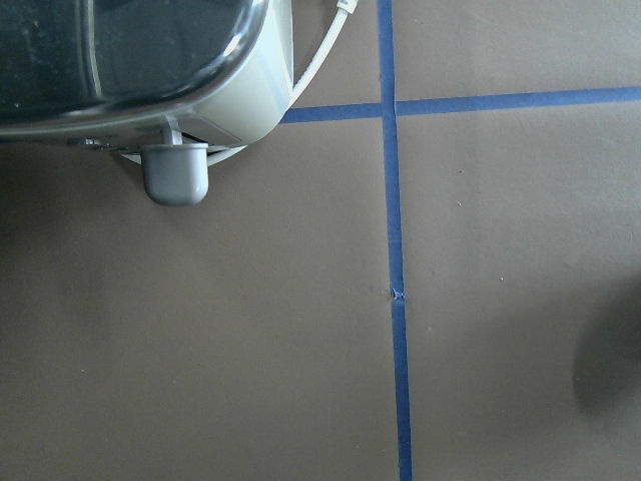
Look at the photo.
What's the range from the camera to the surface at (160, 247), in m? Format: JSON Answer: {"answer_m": 0.337}
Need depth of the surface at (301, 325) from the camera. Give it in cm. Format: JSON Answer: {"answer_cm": 34.5}
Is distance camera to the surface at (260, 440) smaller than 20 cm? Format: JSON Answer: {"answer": false}
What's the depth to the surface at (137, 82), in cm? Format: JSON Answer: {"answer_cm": 14.7}
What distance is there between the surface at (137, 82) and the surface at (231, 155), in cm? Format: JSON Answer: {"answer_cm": 18.2}
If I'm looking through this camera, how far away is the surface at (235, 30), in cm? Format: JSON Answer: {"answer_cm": 14.7}
